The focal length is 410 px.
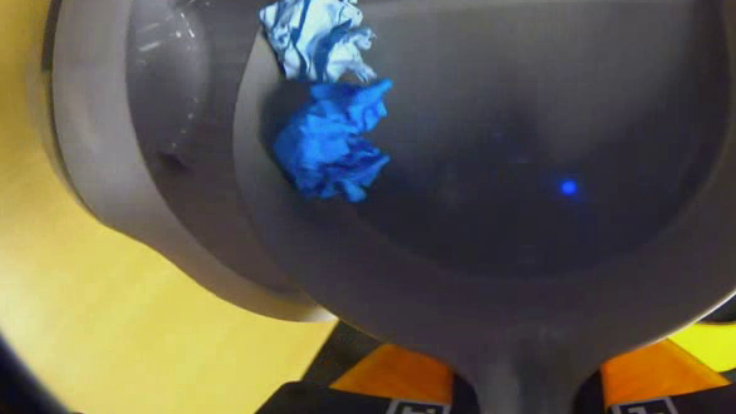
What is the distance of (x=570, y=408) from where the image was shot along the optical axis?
8.0 centimetres

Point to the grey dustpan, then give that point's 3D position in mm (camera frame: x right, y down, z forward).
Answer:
(582,151), at (73, -20, 122)

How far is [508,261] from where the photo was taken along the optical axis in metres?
0.136

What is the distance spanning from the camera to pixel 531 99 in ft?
0.415

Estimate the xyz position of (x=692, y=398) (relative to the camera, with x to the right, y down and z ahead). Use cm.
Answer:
(6.2, 5.5, 5.8)

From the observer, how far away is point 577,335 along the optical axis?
0.102 meters

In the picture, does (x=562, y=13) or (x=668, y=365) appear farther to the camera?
(x=562, y=13)

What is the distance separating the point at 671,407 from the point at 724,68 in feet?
0.435

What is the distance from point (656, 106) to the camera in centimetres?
10.8

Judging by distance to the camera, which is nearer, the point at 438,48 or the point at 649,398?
the point at 649,398

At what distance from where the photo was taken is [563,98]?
122 mm

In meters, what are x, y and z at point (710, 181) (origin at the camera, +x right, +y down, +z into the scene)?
(0.115, -0.004, 0.101)

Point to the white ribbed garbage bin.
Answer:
[128, 75]

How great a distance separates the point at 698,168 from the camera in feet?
0.340

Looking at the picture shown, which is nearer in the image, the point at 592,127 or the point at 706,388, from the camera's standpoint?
the point at 706,388

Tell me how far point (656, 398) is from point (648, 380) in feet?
0.037

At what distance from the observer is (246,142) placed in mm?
141

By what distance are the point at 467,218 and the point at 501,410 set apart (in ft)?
0.259

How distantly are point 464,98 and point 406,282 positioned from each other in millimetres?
78
